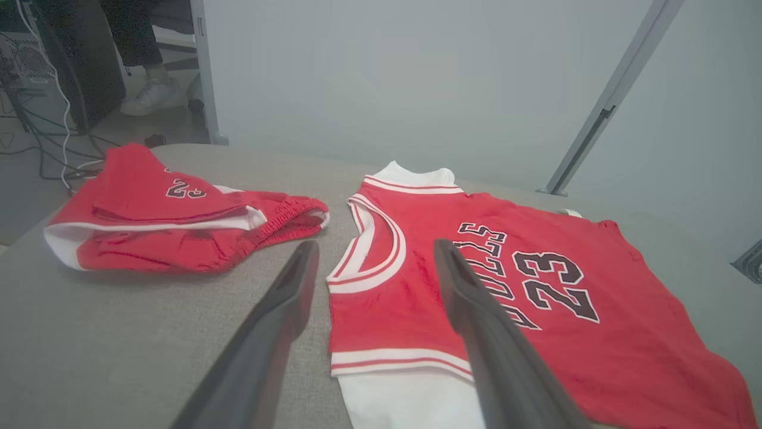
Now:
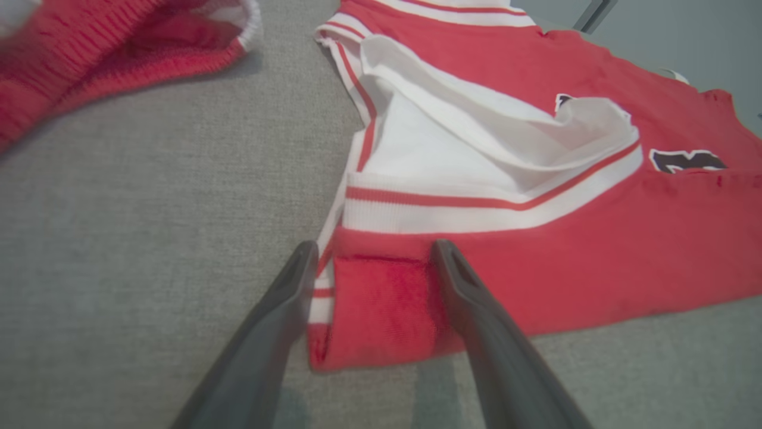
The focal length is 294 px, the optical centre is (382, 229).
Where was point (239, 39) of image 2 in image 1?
[321, 224]
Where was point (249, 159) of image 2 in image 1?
[319, 270]
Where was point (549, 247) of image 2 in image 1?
[441, 313]
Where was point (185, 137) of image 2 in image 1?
hidden
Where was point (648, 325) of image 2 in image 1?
hidden
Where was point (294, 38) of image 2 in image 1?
[342, 218]
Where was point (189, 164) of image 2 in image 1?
hidden
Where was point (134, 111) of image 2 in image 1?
[280, 250]
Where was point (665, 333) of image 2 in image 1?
hidden
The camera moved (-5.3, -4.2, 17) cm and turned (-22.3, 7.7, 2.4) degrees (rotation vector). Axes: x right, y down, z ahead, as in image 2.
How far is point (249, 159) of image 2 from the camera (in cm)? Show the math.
Same point in image 1: (319, 270)
Lens distortion: small
With the camera's turn undone = (319, 270) rotated by (22.3, -7.7, -2.4) degrees = (273, 157)
Parallax in x = 273 - 249 = 24 px
Pixels from centre = 273 - 382 = -109 px
Depth = (focal length * move right - pixels from centre * move ahead) / parallax = (294 * (-5.3) - (-109) * 17) / 24 = (-1558.2 - (-1853)) / 24 = 294.8 / 24 = 12.3 cm
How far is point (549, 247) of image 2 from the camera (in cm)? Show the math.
Same point in image 1: (441, 313)
Lens distortion: small
With the camera's turn undone = (441, 313) rotated by (22.3, -7.7, -2.4) degrees = (400, 194)
Parallax in x = 400 - 549 = -149 px
Pixels from centre = 400 - 382 = 18 px
Depth = (focal length * move right - pixels from centre * move ahead) / parallax = (294 * (-5.3) - 18 * 17) / (-149) = (-1558.2 - 306) / (-149) = -1864.2 / (-149) = 12.5 cm
